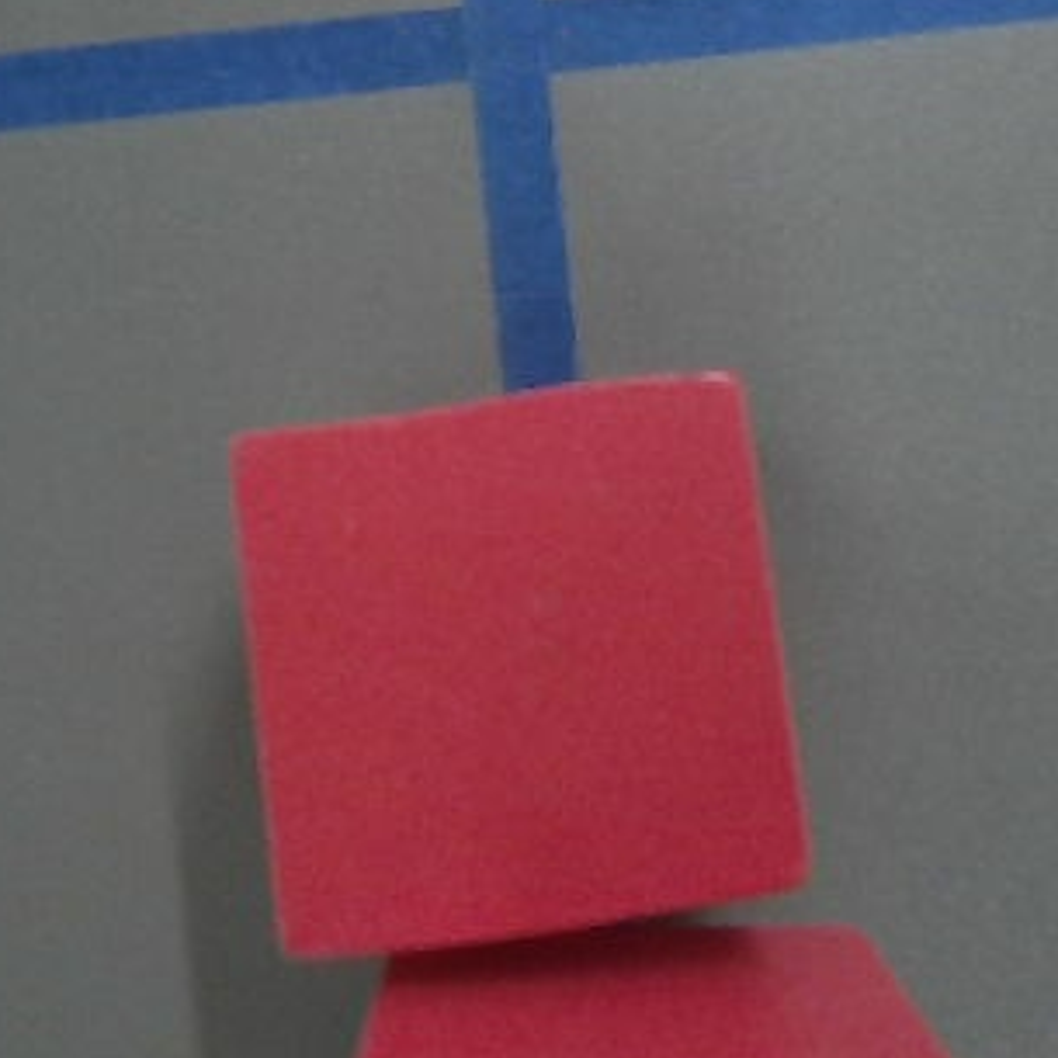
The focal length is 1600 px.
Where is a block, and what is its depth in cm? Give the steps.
Location: (511, 601)
Edge pixels: (475, 402), (550, 931)
Apparent size = sqrt((550 - 475)^2 + (931 - 402)^2) = 534 px
Physical size: about 5.0 cm
Depth = focal length * physical size / apparent size = 1600 * 5.0 / 534 = 15.0 cm
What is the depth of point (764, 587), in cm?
15.2
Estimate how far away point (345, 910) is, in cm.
15.0
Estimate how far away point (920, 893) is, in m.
0.198
